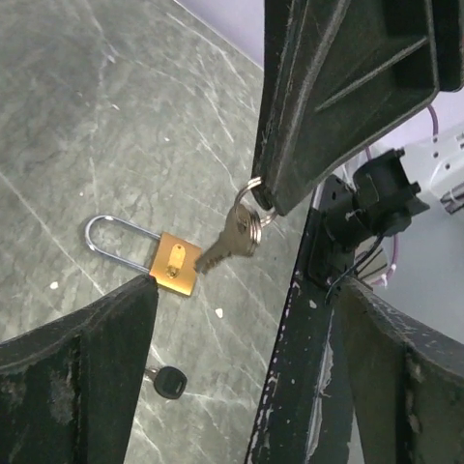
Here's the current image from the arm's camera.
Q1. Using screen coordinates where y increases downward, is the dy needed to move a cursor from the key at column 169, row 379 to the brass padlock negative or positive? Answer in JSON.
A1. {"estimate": "negative"}

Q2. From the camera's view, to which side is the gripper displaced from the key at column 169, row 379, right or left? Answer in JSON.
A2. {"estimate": "right"}

